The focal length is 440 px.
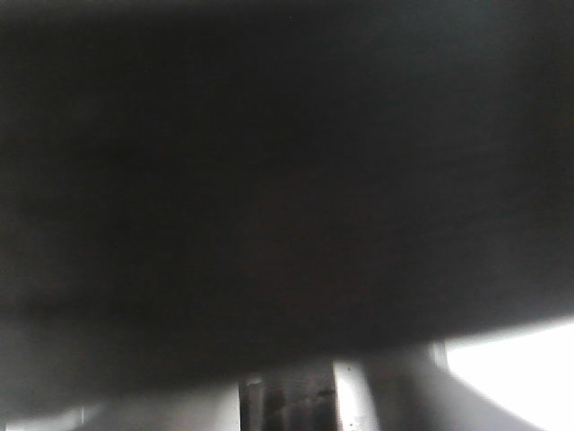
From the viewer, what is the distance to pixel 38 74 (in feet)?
0.263

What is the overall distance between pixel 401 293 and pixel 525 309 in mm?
29

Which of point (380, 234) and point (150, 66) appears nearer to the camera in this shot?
point (380, 234)

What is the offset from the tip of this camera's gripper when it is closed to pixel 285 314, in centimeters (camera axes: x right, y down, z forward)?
(-0.3, -0.8, -2.2)

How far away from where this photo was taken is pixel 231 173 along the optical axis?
3.58 inches

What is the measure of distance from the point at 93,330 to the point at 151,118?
46 mm

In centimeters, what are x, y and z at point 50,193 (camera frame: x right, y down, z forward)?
(-4.6, -0.2, 8.8)

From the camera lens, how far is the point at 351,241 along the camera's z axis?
3.46 inches

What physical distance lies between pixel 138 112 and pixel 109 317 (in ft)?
0.140

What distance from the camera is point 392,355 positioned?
0.077 m

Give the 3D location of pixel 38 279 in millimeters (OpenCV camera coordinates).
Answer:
(-46, 14, 84)

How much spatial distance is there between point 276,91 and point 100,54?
0.034m

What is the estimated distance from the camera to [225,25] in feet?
0.284

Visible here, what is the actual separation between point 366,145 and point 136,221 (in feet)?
0.163

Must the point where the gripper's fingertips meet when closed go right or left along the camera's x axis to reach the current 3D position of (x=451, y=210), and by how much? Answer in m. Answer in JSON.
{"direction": "right", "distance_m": 0.017}

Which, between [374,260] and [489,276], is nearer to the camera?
[489,276]

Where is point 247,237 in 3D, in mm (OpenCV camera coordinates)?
(-8, 7, 92)

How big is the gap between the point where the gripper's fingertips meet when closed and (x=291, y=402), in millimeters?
22

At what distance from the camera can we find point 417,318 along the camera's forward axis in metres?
0.083

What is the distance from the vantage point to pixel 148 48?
0.290ft

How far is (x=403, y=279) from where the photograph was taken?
0.085 meters

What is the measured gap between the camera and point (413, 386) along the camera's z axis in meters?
0.072

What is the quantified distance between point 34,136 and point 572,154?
0.094 metres
